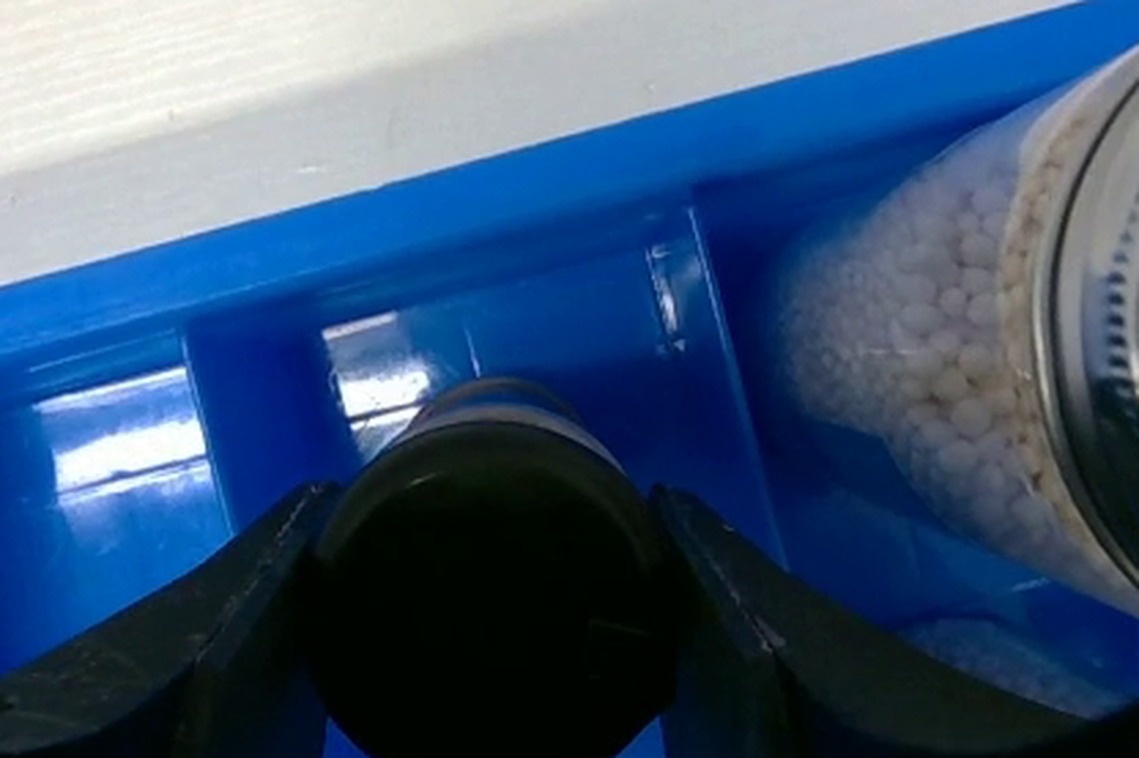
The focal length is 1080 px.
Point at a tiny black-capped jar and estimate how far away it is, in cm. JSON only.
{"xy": [485, 649], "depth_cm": 11.5}
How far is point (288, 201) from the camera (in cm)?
23.0
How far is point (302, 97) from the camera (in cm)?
23.0
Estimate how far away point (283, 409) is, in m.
0.207
